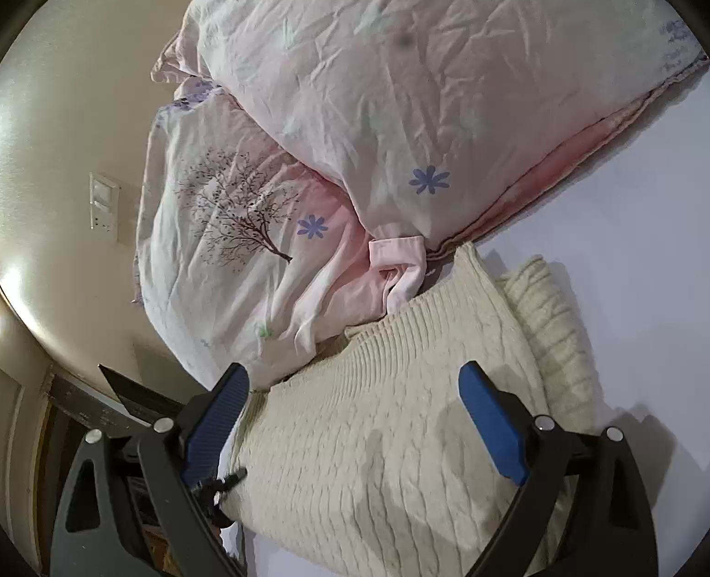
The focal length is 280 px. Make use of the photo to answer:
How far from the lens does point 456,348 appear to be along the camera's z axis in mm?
159

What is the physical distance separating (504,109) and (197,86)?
316mm

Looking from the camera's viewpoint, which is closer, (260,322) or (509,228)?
(509,228)

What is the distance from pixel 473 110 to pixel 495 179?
0.174 feet

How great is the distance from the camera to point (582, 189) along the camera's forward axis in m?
0.134

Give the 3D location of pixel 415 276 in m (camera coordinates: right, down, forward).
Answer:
(0.049, -0.010, 0.225)

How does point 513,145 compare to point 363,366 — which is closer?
point 513,145

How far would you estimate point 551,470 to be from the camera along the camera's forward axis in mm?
46

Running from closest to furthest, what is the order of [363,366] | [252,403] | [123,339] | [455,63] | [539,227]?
1. [455,63]
2. [539,227]
3. [363,366]
4. [252,403]
5. [123,339]

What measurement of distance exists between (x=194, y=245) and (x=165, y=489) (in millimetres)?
266

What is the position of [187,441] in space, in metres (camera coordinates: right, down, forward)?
(-0.048, 0.044, 0.061)

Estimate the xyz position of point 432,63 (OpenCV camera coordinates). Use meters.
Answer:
(0.044, -0.127, 0.116)

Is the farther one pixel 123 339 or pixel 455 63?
pixel 123 339

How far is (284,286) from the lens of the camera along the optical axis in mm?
272

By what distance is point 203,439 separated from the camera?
69 mm

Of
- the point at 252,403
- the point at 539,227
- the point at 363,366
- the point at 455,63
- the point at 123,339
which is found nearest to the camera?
the point at 455,63

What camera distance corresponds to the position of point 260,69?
5.56 inches

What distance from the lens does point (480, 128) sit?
0.464ft

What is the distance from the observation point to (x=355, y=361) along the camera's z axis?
244 mm

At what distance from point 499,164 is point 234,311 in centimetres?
29.1

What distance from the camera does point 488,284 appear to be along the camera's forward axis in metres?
0.156

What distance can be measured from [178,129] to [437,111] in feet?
0.830

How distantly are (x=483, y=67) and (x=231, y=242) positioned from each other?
26.1 cm
